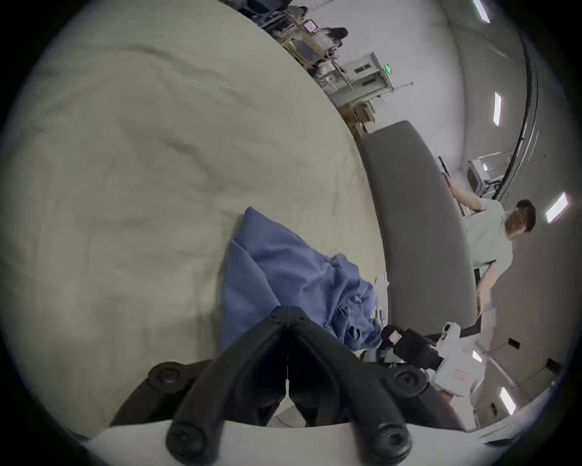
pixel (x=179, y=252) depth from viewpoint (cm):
12.1
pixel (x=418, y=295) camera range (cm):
69.3
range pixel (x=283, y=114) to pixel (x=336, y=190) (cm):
24.0
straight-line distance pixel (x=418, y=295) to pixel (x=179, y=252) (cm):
98.9
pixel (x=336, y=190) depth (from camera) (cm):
45.2
